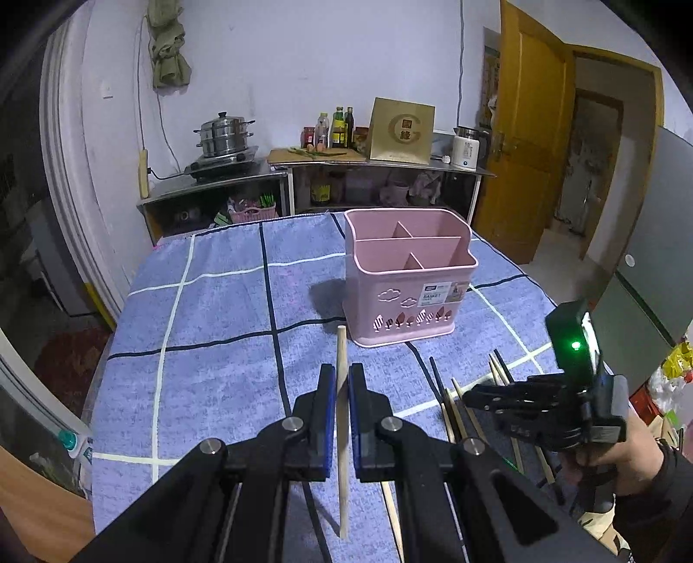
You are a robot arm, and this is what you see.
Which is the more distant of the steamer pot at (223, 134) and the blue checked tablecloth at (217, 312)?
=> steamer pot
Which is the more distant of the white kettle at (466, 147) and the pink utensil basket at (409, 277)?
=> white kettle
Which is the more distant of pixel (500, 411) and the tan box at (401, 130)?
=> tan box at (401, 130)
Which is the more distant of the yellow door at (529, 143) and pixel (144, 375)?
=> yellow door at (529, 143)
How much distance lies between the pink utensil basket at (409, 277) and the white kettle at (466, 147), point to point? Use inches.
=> 49.5
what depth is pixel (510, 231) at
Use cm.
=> 159.0
